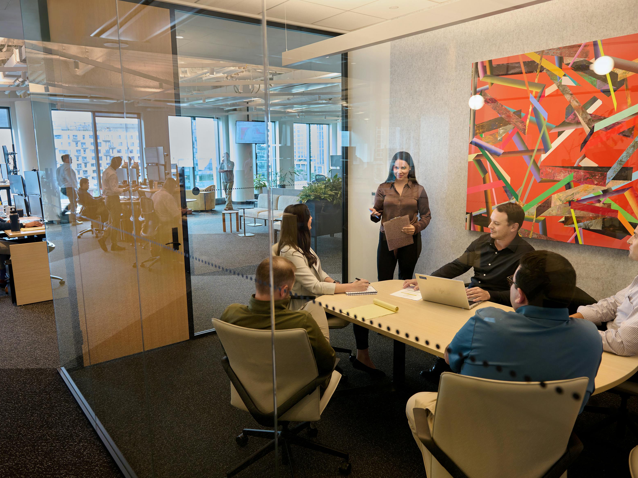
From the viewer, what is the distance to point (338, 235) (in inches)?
190

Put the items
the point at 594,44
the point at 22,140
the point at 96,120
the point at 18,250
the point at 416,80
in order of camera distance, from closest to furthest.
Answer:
the point at 96,120 → the point at 594,44 → the point at 416,80 → the point at 18,250 → the point at 22,140

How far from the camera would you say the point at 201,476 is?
1.73 meters

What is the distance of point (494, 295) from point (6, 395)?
357 cm

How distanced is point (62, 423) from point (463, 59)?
13.8 ft

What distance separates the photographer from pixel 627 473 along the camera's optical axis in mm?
2259

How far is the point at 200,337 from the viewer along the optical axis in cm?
171

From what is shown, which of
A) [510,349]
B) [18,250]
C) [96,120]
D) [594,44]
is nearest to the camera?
[510,349]

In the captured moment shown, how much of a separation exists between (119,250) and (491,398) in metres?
1.82

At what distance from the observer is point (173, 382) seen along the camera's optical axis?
186 centimetres

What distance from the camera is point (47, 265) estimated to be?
5.44 m

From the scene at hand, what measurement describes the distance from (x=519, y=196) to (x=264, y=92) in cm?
296

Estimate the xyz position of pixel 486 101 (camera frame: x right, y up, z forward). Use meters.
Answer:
(1.42, 1.17, 3.75)

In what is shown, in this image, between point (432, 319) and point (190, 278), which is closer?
point (190, 278)

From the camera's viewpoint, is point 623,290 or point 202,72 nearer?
point 202,72

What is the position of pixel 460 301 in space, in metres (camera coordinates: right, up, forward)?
(0.81, -0.36, 2.52)

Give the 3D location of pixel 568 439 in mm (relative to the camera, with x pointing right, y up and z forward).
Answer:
(852, -686, 1516)

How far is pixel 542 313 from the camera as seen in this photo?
4.89 feet

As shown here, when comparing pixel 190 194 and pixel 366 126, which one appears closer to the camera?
pixel 190 194

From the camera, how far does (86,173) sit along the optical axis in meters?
2.43

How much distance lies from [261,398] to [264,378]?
86mm

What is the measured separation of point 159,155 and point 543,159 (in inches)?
116

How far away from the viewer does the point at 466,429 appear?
1.49 metres
